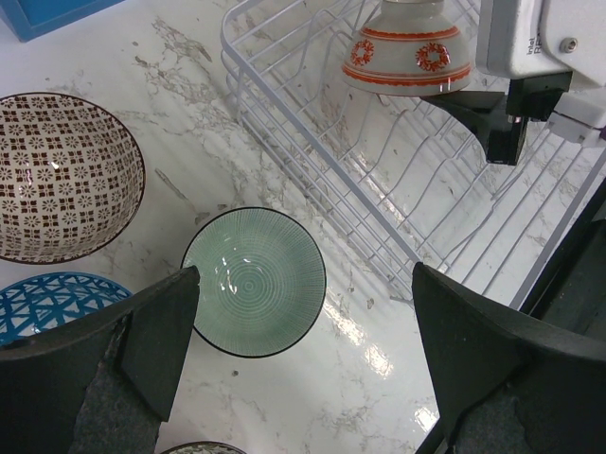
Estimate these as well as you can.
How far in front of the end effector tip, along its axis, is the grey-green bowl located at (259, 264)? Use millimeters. 102 mm.
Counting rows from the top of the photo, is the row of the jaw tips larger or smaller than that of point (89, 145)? Larger.
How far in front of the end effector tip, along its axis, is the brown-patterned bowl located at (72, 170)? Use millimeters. 139 mm.
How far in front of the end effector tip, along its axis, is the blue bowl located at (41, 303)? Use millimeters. 42 mm.
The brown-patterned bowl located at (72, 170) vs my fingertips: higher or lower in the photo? Higher.
